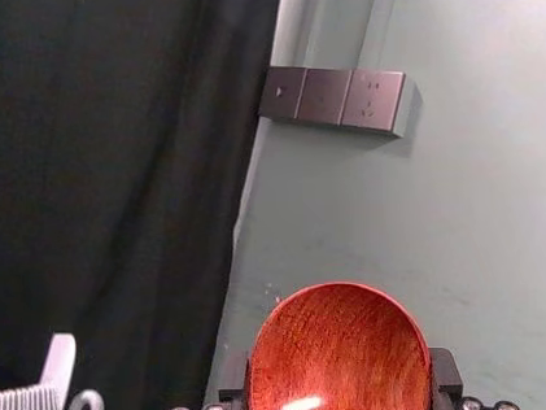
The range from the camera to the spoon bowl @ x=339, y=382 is 0.167 m.
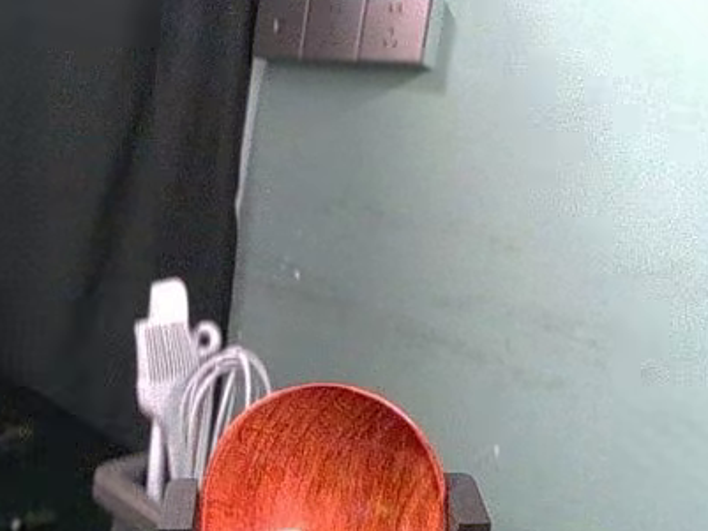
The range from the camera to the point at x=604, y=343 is 0.778 m.
